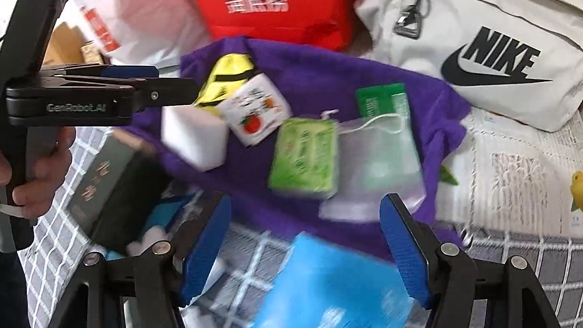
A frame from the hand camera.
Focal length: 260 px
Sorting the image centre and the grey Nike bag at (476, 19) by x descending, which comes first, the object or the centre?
the object
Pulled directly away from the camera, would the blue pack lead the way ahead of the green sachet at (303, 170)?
no
